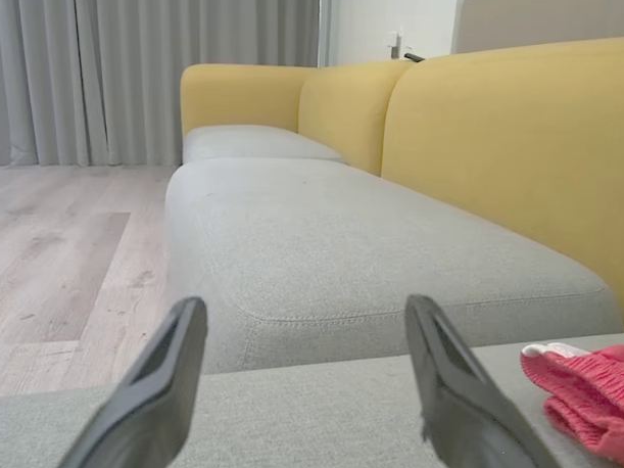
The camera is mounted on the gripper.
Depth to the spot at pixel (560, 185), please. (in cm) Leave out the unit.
86.6
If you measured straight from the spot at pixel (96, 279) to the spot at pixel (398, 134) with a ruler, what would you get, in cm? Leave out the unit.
101.2
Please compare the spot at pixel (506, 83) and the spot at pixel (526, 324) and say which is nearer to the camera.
spot at pixel (526, 324)
